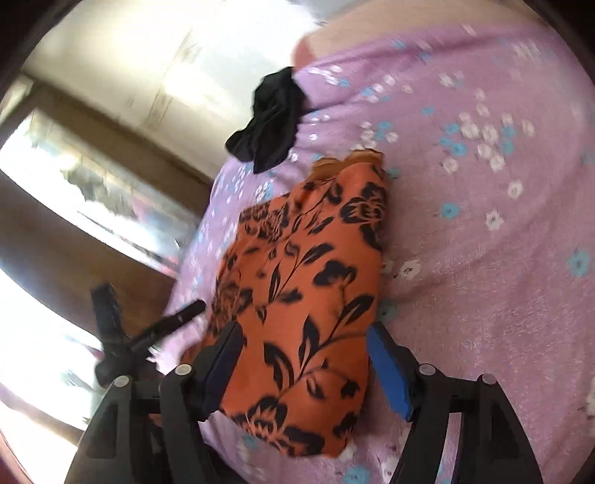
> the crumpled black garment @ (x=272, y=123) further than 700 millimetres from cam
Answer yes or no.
no
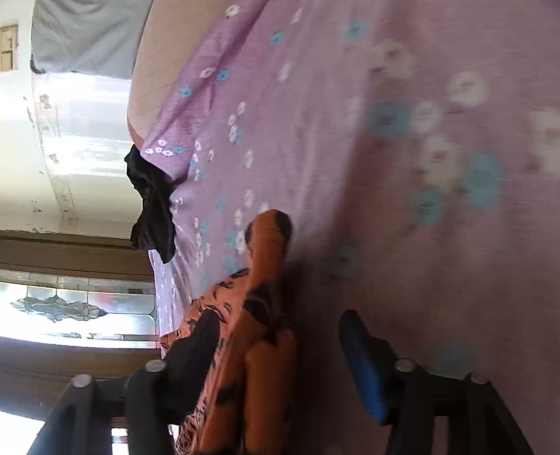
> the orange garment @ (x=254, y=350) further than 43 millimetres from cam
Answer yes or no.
yes
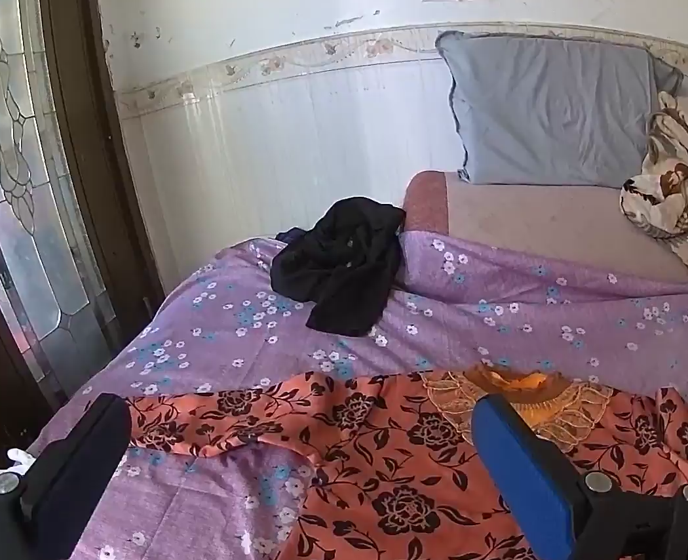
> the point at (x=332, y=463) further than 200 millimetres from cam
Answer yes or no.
yes
